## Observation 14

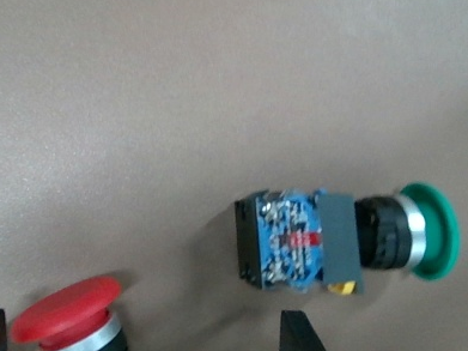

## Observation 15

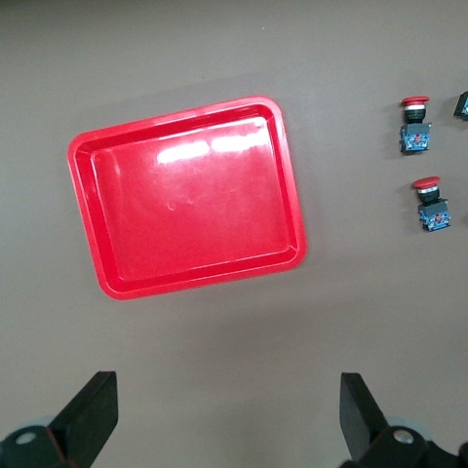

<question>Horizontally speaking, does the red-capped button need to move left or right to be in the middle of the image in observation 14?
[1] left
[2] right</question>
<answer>[2]</answer>
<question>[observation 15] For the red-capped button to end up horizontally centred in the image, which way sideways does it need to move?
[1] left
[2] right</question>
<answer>[1]</answer>
